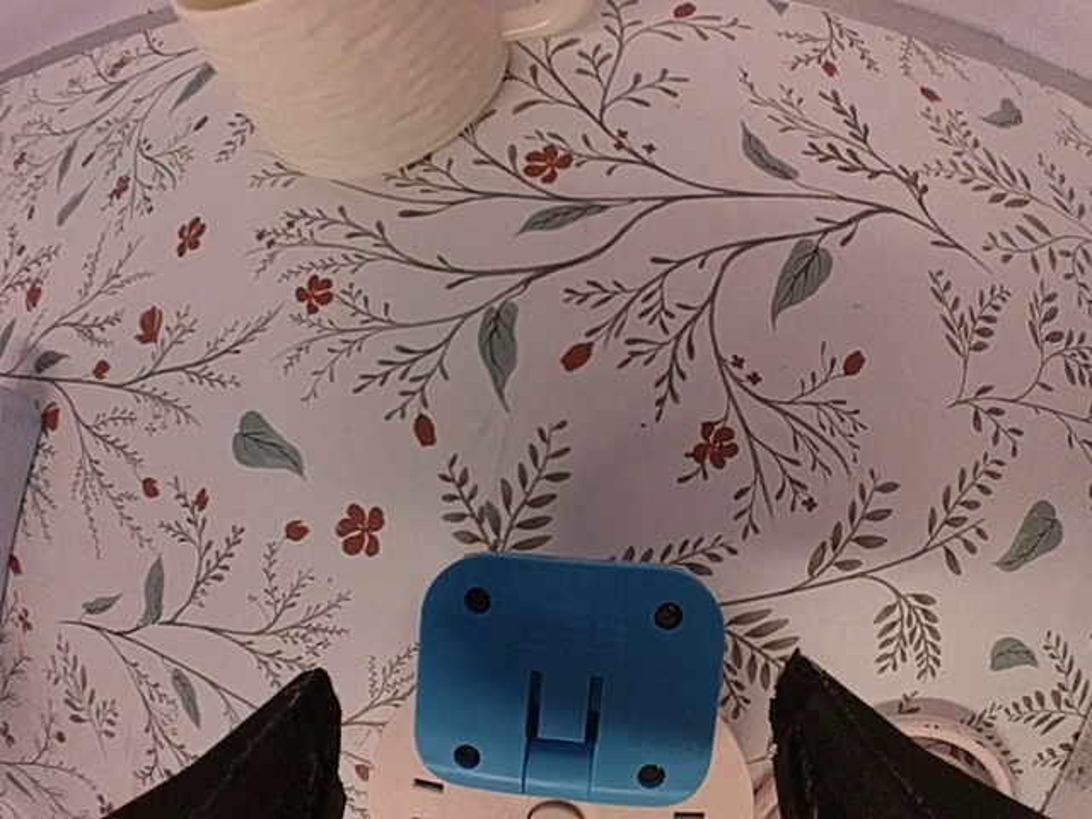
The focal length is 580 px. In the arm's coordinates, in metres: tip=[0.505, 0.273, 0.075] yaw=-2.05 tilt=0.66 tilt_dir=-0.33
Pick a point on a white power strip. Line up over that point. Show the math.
White power strip: pixel (406, 792)
Spot straight below the gripper: (565, 678)
Offset right in the image ≈ -0.044 m
Offset up in the image ≈ -0.040 m
Image right, in the arm's axes = (cos(yaw), sin(yaw)) = (cos(-2.05), sin(-2.05)) = (-0.461, -0.887)
Image up, in the arm's axes = (-sin(yaw), cos(yaw)) = (0.887, -0.461)
Move = offset right * image right + offset up * image up = -0.044 * (-0.461, -0.887) + (-0.040) * (0.887, -0.461) = (-0.015, 0.057) m
Goal = tip + move = (0.505, 0.273) + (-0.015, 0.057) = (0.490, 0.330) m
Length of the move = sqrt((-0.015)^2 + 0.057^2) = 0.059 m
Lined up already (within 0.02 m)? 0.059 >= 0.02, so no
